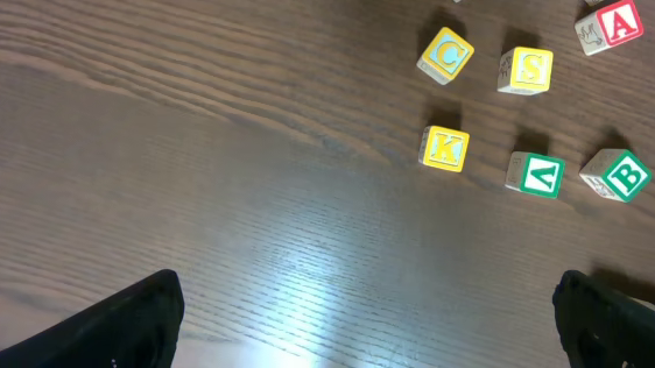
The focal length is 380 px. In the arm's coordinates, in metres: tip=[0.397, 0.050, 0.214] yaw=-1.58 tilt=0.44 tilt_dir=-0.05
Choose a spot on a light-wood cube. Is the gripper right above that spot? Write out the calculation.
Light-wood cube: at (610, 28)
Going straight down, the gripper lands at: (359, 194)
Offset right in the picture ≈ 0.187 m
Offset up in the picture ≈ 0.131 m
Picture right, in the arm's axes = (cos(yaw), sin(yaw)) = (cos(-1.58), sin(-1.58)) = (-0.009, -1.000)
Picture up, in the arm's axes = (-sin(yaw), cos(yaw)) = (1.000, -0.009)
Move = offset right × picture right + offset up × picture up = 0.187 × (-0.009, -1.000) + 0.131 × (1.000, -0.009) = (0.129, -0.188) m
New position = tip + move = (0.397, 0.050) + (0.129, -0.188) = (0.526, -0.138) m
Length of the move = √(0.129² + (-0.188)²) = 0.228 m
Lined up (within 0.02 m)? 0.228 ≥ 0.02, so no
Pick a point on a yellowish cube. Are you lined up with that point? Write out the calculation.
Yellowish cube: at (444, 147)
Going straight down, the gripper lands at: (359, 194)
Offset right in the picture ≈ 0.064 m
Offset up in the picture ≈ 0.040 m
Picture right, in the arm's axes = (cos(yaw), sin(yaw)) = (cos(-1.58), sin(-1.58)) = (-0.009, -1.000)
Picture up, in the arm's axes = (-sin(yaw), cos(yaw)) = (1.000, -0.009)
Move = offset right × picture right + offset up × picture up = 0.064 × (-0.009, -1.000) + 0.040 × (1.000, -0.009) = (0.039, -0.064) m
New position = tip + move = (0.397, 0.050) + (0.039, -0.064) = (0.436, -0.014) m
Length of the move = √(0.039² + (-0.064)²) = 0.075 m
Lined up (within 0.02 m)? 0.075 ≥ 0.02, so no
